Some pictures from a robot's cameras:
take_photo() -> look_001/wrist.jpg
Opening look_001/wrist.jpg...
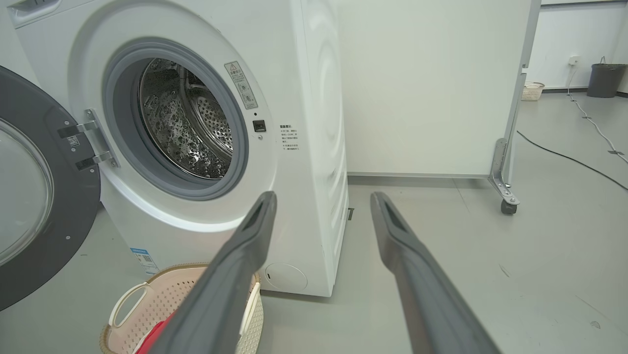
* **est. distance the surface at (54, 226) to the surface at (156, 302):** 256 mm.
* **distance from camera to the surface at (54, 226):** 441 mm.
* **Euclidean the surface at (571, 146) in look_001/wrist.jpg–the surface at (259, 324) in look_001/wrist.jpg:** 1561 mm.
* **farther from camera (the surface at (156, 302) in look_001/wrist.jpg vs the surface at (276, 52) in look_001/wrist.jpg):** The surface at (156, 302) in look_001/wrist.jpg.
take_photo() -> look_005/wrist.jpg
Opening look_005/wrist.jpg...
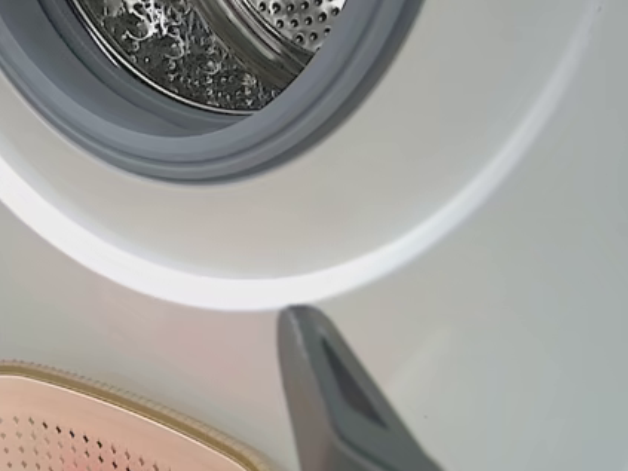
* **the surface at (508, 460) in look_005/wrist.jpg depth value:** 376 mm.
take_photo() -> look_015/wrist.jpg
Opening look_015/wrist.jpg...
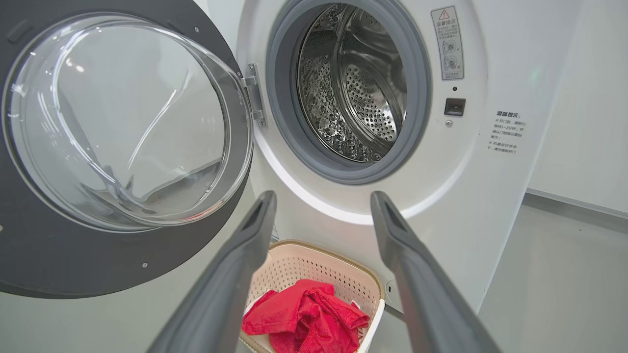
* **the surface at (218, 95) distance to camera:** 450 mm.
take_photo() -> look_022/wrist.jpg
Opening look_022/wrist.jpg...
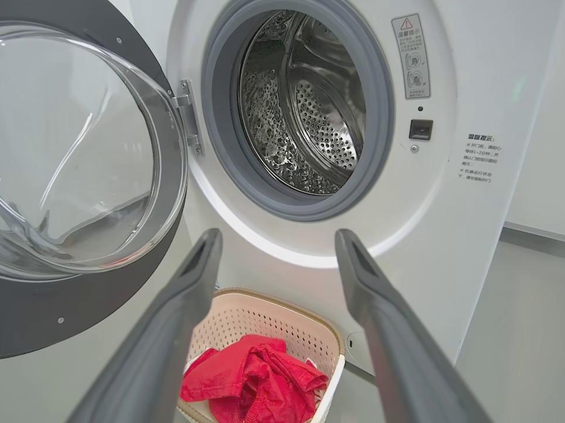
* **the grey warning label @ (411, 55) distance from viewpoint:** 295 mm.
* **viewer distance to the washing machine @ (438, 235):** 324 mm.
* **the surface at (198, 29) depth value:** 415 mm.
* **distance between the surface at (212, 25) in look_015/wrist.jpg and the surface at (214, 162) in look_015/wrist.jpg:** 243 mm.
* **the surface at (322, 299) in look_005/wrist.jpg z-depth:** 390 mm.
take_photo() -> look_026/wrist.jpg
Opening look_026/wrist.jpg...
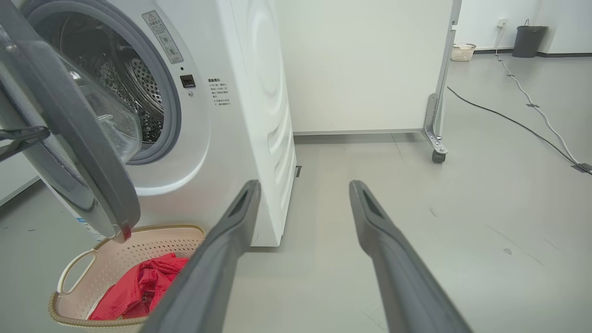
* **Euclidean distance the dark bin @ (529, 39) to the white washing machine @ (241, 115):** 2733 mm.
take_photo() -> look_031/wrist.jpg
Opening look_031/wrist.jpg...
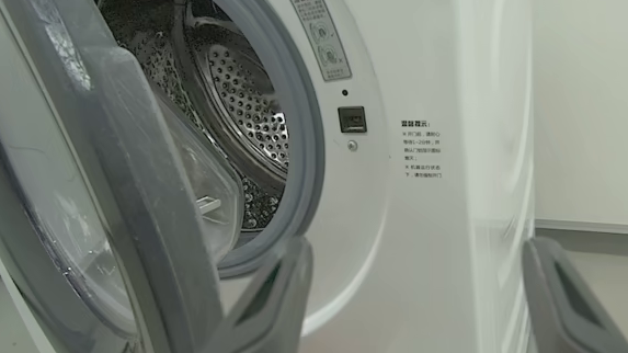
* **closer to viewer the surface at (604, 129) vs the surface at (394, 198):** The surface at (394, 198).
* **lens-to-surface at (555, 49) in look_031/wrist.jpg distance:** 854 mm.
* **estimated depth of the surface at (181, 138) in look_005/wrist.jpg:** 415 mm.
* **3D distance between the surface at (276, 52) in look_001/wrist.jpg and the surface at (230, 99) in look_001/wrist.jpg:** 114 mm.
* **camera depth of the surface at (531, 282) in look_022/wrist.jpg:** 673 mm.
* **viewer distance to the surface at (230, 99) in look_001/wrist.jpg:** 412 mm.
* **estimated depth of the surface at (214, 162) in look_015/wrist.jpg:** 469 mm.
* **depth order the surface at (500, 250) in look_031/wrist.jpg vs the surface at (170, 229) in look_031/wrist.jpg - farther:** The surface at (500, 250) in look_031/wrist.jpg.
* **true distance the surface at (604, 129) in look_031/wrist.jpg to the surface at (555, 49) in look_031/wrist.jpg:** 155 mm.
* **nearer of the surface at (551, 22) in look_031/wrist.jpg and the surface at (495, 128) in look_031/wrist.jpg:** The surface at (495, 128) in look_031/wrist.jpg.
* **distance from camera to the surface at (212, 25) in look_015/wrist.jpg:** 411 mm.
